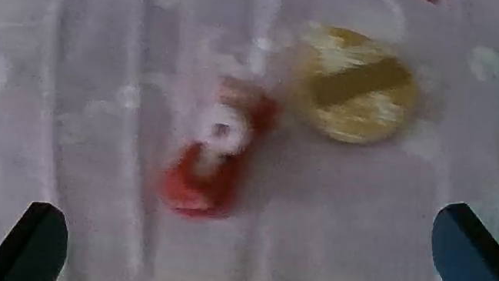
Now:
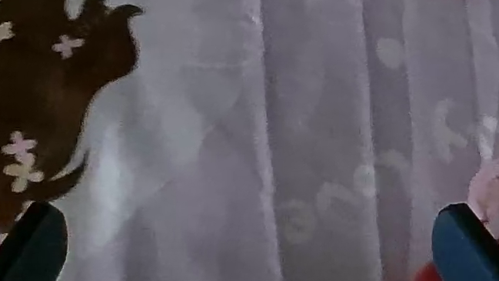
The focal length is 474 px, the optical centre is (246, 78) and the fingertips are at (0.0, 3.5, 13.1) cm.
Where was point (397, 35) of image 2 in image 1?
out of view
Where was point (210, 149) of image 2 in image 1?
[12, 82]
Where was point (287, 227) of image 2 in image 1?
[61, 133]
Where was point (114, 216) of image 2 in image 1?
out of view
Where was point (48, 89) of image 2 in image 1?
out of view
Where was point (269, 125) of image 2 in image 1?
[57, 60]
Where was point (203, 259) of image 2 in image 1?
[0, 159]
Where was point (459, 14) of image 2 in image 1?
out of view
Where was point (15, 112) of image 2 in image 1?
out of view
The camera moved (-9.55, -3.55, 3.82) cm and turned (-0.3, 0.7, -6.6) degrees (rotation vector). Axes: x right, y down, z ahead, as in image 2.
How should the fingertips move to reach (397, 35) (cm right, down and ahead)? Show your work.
Match in image 1: out of view, so can't triangulate
Depth by eye ~ 19.1 cm
Right of the camera ~ 6.3 cm
Down from the camera ~ -1.8 cm
Offset = (right, down, depth) - fingertips = (6.3, -1.8, 19.1) - (0.0, 3.5, 13.1) = (6.3, -5.3, 6.0) cm
Would the fingertips close on that exact spot? no
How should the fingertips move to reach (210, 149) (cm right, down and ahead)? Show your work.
Match in image 1: (12, 82)
Lens distortion: too large to triangulate
Depth by eye ~ 15.7 cm
Right of the camera = (x - centre x) * depth / focal length = (210 - 246) * 15.7 / 474 = -1.2 cm
Down from the camera = (y - centre y) * depth / focal length = (149 - 78) * 15.7 / 474 = 2.4 cm
Offset = (right, down, depth) - fingertips = (-1.2, 2.4, 15.7) - (0.0, 3.5, 13.1) = (-1.2, -1.1, 2.6) cm
Would the fingertips close on that exact spot? no
